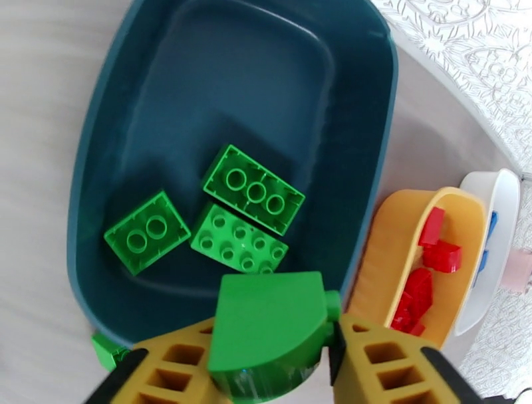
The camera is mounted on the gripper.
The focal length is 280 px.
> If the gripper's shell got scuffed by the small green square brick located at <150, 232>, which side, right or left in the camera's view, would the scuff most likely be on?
left
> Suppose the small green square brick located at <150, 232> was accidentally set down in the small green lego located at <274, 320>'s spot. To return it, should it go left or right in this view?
left
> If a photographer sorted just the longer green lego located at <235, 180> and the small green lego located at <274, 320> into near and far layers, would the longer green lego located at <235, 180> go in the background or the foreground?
the background
